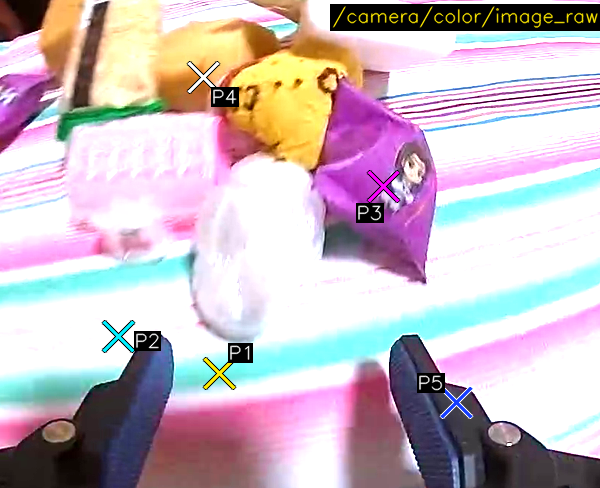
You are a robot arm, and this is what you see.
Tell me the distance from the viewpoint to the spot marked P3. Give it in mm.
143 mm

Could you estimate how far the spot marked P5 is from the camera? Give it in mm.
87 mm

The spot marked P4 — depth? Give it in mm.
204 mm

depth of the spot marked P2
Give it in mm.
151 mm

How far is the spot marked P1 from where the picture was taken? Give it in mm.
142 mm

